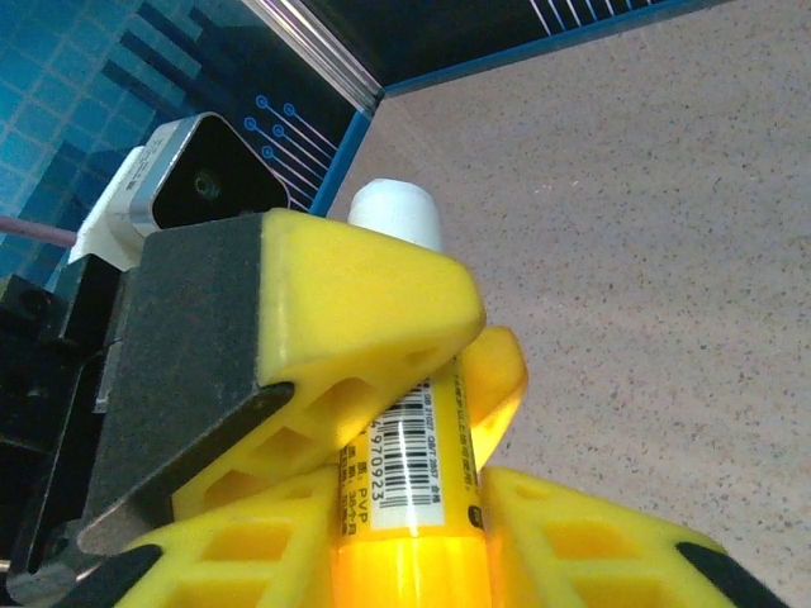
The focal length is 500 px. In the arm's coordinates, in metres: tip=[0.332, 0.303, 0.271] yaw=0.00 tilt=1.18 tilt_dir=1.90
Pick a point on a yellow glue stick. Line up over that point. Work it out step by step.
Yellow glue stick: at (412, 550)
Where the gripper would land: (414, 493)
Offset right in the image ≈ 0.008 m
Offset up in the image ≈ -0.013 m
Image right, in the arm's axes = (cos(yaw), sin(yaw)) = (cos(0.00), sin(0.00)) = (1.000, 0.000)
Image up, in the arm's axes = (-sin(yaw), cos(yaw)) = (0.000, 1.000)
Move = offset right × image right + offset up × image up = 0.008 × (1.000, 0.000) + (-0.013) × (0.000, 1.000) = (0.008, -0.013) m
Goal = tip + move = (0.332, 0.303) + (0.008, -0.013) = (0.340, 0.290) m
Length of the move = √(0.008² + (-0.013)²) = 0.015 m
Already lined up (within 0.02 m)? 0.015 < 0.02, so yes
